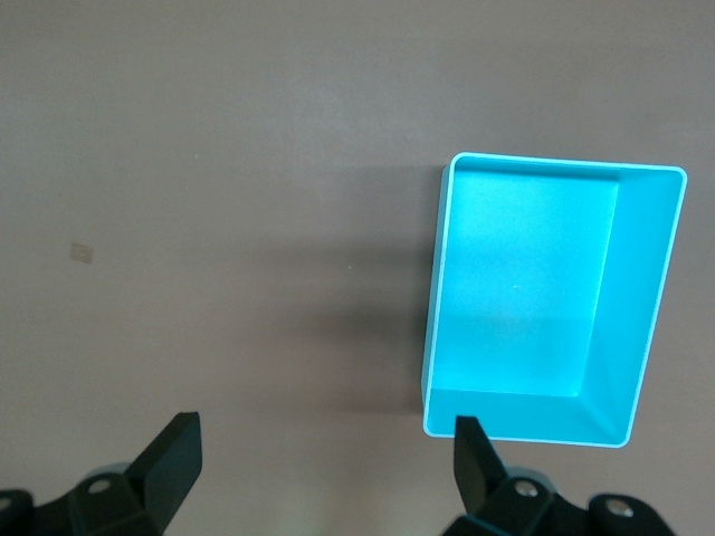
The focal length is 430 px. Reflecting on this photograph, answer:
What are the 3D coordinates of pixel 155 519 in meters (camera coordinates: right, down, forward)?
(-0.055, 0.068, 0.116)

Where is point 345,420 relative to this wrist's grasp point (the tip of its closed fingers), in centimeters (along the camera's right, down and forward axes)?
(-1.0, 15.2, 44.2)

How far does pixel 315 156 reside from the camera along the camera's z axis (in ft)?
1.748

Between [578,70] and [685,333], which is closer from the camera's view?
[578,70]

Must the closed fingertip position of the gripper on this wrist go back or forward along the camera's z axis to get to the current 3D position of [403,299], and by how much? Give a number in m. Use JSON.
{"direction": "forward", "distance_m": 0.405}

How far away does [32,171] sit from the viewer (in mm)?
542

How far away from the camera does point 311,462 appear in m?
0.620

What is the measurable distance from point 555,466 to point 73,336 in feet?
2.298

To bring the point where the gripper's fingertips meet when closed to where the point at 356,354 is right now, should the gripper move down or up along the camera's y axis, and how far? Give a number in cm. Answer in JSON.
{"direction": "down", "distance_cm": 5.5}

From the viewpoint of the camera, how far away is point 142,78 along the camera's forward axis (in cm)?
51.8

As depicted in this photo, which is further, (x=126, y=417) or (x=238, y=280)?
(x=126, y=417)

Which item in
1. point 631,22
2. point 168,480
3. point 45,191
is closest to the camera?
point 168,480

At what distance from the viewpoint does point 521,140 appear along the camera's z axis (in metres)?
0.525

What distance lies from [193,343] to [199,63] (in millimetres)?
357

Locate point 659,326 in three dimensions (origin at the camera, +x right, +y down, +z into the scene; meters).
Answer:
(0.398, 0.076, 0.569)

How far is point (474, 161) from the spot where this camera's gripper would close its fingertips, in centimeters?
38.1

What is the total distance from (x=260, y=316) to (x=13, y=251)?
335 mm

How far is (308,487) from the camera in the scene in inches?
24.76

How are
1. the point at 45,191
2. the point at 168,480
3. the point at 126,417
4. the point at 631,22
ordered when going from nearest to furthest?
the point at 168,480
the point at 631,22
the point at 45,191
the point at 126,417

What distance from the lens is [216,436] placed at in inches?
24.18

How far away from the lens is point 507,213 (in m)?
0.541

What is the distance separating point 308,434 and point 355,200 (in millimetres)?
335

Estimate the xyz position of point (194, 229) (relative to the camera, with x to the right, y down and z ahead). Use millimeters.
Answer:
(-212, -52, 554)

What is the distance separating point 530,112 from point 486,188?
0.336 ft

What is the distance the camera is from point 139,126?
1.735 feet

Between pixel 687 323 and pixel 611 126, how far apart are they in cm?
28.1

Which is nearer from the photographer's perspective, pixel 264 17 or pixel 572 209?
pixel 264 17
